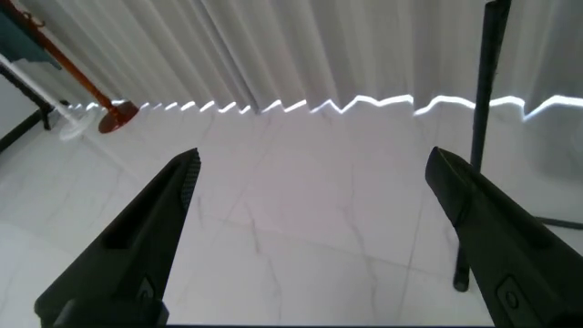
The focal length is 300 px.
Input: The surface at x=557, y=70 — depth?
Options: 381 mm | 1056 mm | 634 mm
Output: 1056 mm
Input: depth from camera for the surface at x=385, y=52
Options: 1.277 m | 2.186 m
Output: 1.277 m
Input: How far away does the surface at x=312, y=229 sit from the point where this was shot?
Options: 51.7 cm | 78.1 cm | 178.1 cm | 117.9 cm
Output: 117.9 cm
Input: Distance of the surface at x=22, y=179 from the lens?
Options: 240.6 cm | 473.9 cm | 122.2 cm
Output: 240.6 cm
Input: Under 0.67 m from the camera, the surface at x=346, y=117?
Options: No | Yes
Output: No
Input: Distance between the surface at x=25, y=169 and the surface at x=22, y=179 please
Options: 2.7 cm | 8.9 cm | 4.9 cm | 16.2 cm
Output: 16.2 cm
